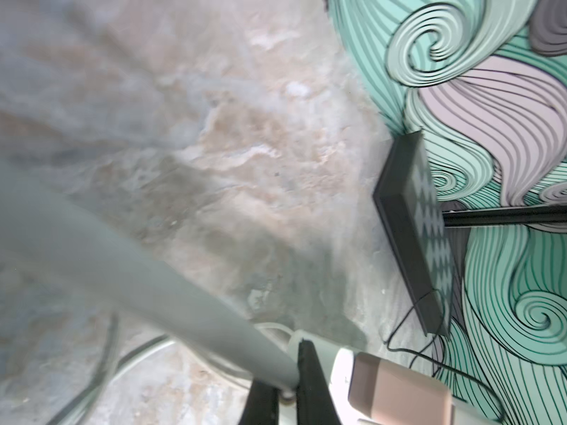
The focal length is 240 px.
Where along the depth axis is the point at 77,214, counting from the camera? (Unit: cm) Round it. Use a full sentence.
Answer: From where the picture was taken, the point at 77,214 is about 10cm away.
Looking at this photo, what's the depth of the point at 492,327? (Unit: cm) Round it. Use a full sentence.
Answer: The point at 492,327 lies at roughly 53cm from the camera.
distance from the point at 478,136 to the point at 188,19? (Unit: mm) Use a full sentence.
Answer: The distance from the point at 478,136 to the point at 188,19 is 497mm.
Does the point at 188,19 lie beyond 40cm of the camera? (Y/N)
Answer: N
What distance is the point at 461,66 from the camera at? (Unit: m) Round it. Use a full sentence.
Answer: Seen from the camera, the point at 461,66 lies at a depth of 0.34m.
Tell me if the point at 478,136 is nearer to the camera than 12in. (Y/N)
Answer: N
